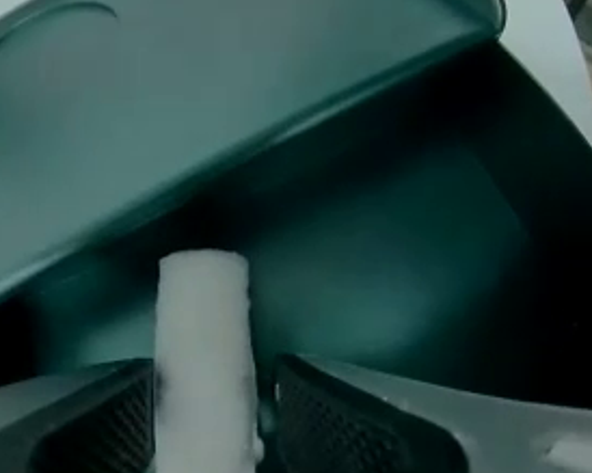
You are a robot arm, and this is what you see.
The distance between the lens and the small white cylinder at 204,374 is 9.8 centimetres.
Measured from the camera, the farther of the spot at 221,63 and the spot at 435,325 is the spot at 435,325.
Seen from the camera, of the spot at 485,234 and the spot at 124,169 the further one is the spot at 485,234.
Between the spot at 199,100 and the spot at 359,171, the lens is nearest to the spot at 199,100.
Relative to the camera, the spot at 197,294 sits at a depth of 10.1 centimetres.
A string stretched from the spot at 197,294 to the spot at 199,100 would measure 6.3 centimetres.
